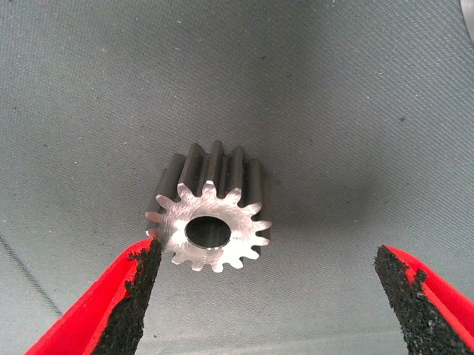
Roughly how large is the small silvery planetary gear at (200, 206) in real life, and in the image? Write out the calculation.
Real size ≈ 3.5 cm
Edge pixels: (151, 208), (268, 205)
Apparent size = √((268 − 151)² + (208 − 205)²) = 117 px
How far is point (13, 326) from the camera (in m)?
0.16
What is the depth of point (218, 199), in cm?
8.0
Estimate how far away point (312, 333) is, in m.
0.18
